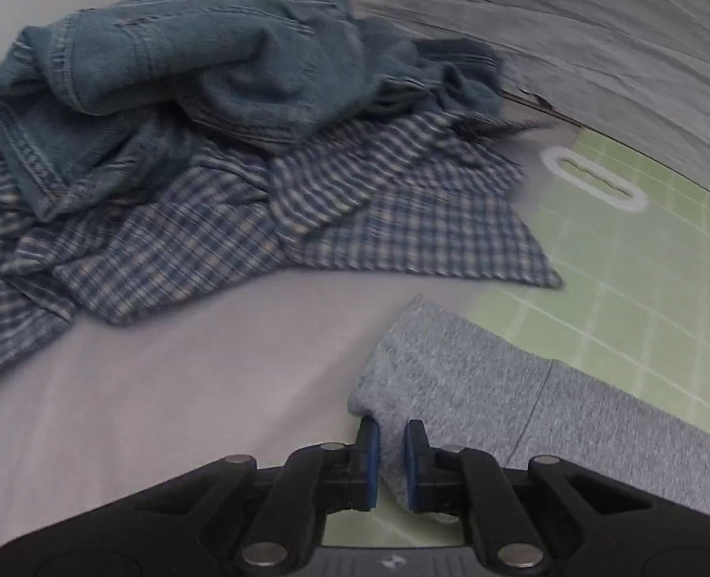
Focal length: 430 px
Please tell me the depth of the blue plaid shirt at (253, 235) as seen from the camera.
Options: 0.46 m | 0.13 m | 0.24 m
0.24 m

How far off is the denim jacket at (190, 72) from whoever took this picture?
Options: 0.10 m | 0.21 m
0.21 m

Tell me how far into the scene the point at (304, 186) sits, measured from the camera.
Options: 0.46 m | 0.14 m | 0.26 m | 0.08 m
0.26 m

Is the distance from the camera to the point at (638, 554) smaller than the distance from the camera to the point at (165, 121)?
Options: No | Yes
Yes

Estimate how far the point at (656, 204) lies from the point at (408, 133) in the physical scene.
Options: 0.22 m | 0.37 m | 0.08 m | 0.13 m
0.22 m

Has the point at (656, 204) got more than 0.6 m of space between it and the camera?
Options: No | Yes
No

